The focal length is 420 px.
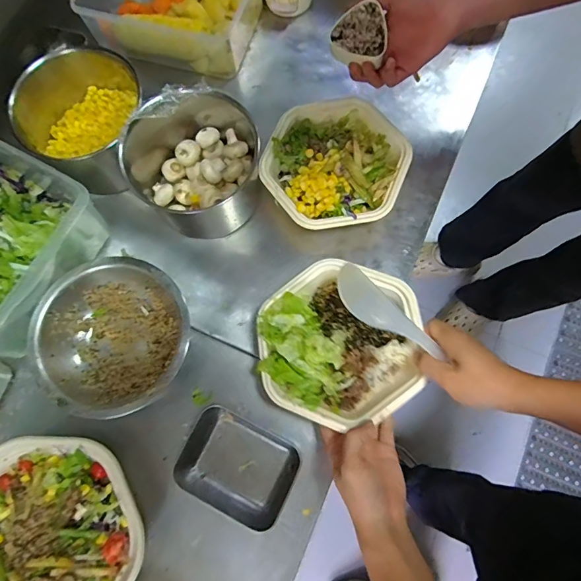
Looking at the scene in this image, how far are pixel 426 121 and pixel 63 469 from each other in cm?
68.0

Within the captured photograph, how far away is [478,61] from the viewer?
2.228 ft

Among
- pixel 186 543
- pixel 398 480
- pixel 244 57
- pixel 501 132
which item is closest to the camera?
pixel 398 480

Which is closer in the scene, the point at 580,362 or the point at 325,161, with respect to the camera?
the point at 325,161

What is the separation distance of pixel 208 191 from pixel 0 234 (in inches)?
11.03

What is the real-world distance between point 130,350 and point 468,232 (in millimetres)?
1015

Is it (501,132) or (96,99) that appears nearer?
(96,99)

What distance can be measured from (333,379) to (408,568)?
197 mm

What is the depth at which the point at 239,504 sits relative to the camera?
50.1 cm

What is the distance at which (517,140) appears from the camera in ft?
5.812

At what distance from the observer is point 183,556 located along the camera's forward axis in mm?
502

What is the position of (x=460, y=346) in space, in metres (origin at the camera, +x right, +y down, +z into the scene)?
(0.181, 0.059, 0.443)

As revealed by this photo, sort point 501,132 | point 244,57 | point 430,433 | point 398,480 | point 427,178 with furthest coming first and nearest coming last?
point 501,132 → point 430,433 → point 244,57 → point 427,178 → point 398,480

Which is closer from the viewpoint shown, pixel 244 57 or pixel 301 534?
pixel 301 534

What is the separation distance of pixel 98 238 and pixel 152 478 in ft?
1.115

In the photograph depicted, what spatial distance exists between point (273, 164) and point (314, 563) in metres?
1.133

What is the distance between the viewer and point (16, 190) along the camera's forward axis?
0.613m

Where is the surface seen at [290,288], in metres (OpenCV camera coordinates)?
(0.000, -0.002, 0.527)

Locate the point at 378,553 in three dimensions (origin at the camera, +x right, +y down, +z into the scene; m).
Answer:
(0.084, 0.250, 0.396)

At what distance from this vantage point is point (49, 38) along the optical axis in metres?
0.678

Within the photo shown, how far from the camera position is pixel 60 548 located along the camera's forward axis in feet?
1.506

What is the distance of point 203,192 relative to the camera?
577 millimetres

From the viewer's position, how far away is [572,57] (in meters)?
1.697
